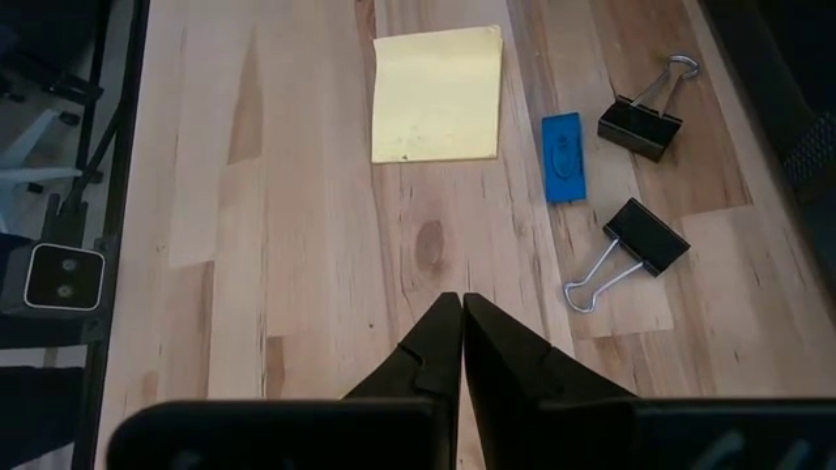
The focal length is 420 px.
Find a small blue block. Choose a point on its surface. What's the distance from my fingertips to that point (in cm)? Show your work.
Where the fingertips would meet: pixel (465, 308), depth ≈ 10.9 cm
Small blue block: pixel (564, 183), depth ≈ 21.1 cm
Ahead = object depth - fingertip depth = 21.1 - 10.9 = 10.2 cm
Right of the fingertips ≈ 5.9 cm
Down from the fingertips ≈ -4.5 cm
Distance = √(ahead² + right² + down²) = √(10.2² + 5.9² + (-4.5)²) = 12.6 cm
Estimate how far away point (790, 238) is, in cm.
17.7
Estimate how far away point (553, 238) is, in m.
0.212
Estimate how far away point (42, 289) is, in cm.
27.1
